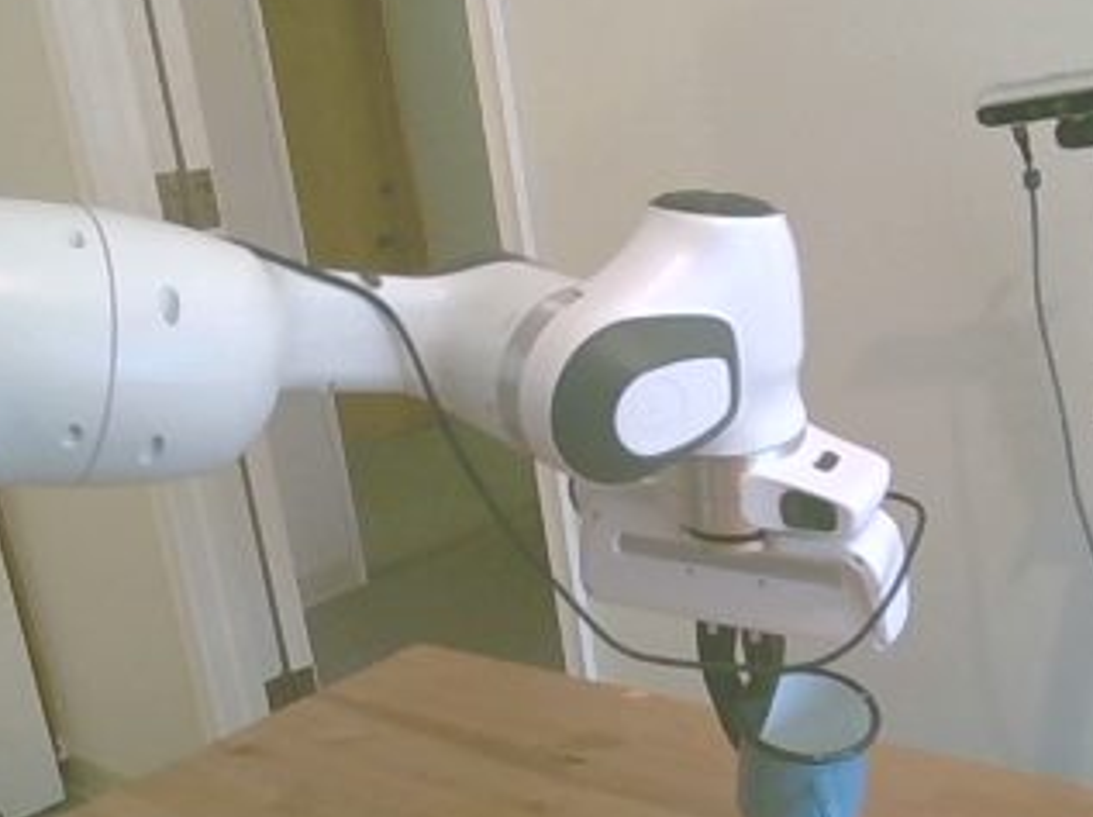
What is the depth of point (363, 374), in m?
0.684
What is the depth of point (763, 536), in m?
0.759
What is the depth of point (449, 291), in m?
0.709
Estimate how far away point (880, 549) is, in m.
0.731
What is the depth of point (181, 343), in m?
0.489
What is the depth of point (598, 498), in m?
0.804
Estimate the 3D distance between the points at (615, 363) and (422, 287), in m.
0.131
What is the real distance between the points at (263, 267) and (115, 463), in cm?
9.6
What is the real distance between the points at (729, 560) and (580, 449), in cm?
16.9
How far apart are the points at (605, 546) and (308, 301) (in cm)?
25.5
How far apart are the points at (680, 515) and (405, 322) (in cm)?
18.4
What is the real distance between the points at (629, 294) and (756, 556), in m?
0.191
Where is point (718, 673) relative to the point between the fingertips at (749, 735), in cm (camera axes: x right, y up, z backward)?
-2.1, 4.2, 2.5
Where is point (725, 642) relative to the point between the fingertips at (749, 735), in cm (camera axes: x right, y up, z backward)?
-1.8, 6.3, 3.9
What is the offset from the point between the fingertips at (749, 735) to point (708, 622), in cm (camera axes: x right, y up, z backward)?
-2.9, 7.5, 4.0
